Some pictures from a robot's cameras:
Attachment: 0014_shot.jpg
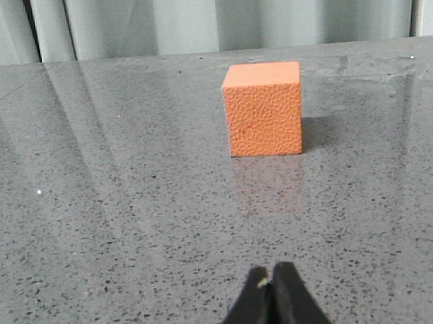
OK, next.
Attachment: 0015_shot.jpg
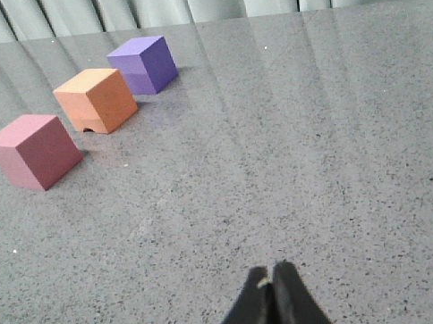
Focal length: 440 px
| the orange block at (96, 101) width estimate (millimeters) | 83 |
